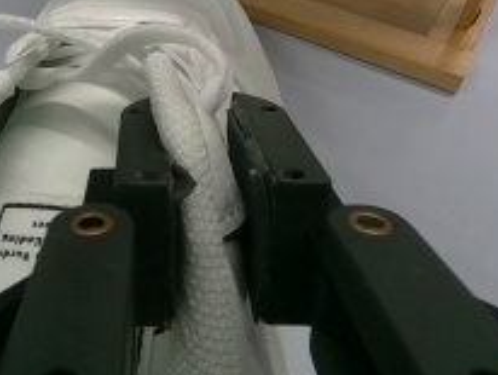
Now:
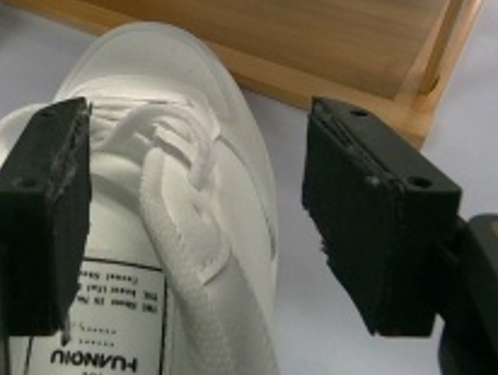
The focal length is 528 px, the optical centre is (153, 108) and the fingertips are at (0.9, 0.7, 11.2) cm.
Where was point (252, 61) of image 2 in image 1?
out of view
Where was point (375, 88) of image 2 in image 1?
[406, 22]
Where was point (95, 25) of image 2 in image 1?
out of view
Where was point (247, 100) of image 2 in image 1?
[257, 31]
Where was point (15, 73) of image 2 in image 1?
[1, 5]
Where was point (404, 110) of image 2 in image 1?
[440, 47]
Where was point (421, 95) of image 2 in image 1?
[460, 30]
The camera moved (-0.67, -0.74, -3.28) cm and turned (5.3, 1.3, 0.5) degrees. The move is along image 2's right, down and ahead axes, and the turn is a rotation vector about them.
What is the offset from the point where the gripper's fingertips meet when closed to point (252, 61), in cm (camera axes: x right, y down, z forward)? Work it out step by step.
In image 1: out of view, so can't triangulate
Estimated depth ≈ 31.3 cm
Right of the camera = (x − centre x) × depth / focal length = (252 − 153) × 31.3 / 528 = 5.9 cm
Down from the camera = (y − centre y) × depth / focal length = (61 − 108) × 31.3 / 528 = -2.8 cm
Offset = (right, down, depth) − fingertips = (5.9, -2.8, 31.3) − (0.9, 0.7, 11.2) = (5.0, -3.5, 20.1) cm
Between the fingers? no
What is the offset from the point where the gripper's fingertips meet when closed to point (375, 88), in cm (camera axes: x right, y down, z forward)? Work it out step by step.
In image 1: (406, 22)
Lens distortion: small
Corrected for the turn = (406, 22) rotated by (-5.3, -1.3, -0.5) degrees = (388, 70)
Shift in y = 70 − 88 = -18 px
Pixels from centre = 70 − 108 = -38 px
Depth = (focal length × move down − pixels from centre × move ahead) / shift = (528 × (-0.74) − (-38) × (-3.28)) / (-18) = (-390.72 − 124.64) / (-18) = -515.36 / (-18) = 28.6 cm
Right of the camera = (x − centre x) × depth / focal length = (375 − 153) × 28.6 / 528 = 12.0 cm
Down from the camera = (y − centre y) × depth / focal length = (88 − 108) × 28.6 / 528 = -1.1 cm
Offset = (right, down, depth) − fingertips = (12.0, -1.1, 28.6) − (0.9, 0.7, 11.2) = (11.1, -1.8, 17.4) cm
Between the fingers? no
